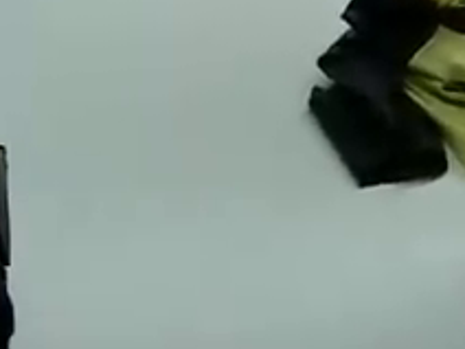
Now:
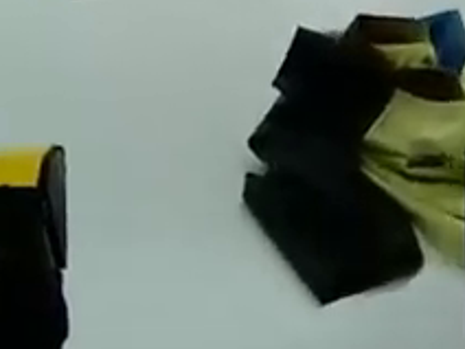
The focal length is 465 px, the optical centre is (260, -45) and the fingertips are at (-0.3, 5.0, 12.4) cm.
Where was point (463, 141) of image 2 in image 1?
out of view
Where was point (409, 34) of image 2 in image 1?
out of view
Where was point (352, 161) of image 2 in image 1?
[397, 82]
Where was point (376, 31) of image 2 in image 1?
out of view
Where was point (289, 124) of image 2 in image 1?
[352, 49]
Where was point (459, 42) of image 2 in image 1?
out of view
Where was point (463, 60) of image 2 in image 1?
out of view
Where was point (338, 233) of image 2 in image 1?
[381, 134]
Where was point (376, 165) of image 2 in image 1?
[417, 88]
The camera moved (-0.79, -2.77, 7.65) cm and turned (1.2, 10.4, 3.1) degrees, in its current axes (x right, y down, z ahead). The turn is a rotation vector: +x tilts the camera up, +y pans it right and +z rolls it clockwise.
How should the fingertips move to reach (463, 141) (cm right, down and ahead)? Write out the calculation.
Match in image 1: out of view, so can't triangulate
Depth ≈ 23.4 cm
Right of the camera ≈ 11.7 cm
Down from the camera ≈ 10.8 cm
From the fingertips = (right, down, depth) - fingertips = (11.7, 10.8, 23.4) - (-0.3, 5.0, 12.4) = (12.0, 5.8, 11.0) cm
If I closed now, would that point be between the fingertips? no
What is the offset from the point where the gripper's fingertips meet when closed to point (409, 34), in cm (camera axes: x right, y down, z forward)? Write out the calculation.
Match in image 1: out of view, so can't triangulate
Depth ≈ 26.3 cm
Right of the camera ≈ 8.8 cm
Down from the camera ≈ 4.7 cm
From the fingertips = (right, down, depth) - fingertips = (8.8, 4.7, 26.3) - (-0.3, 5.0, 12.4) = (9.1, -0.3, 13.9) cm
If I closed now, would that point be between the fingertips? no
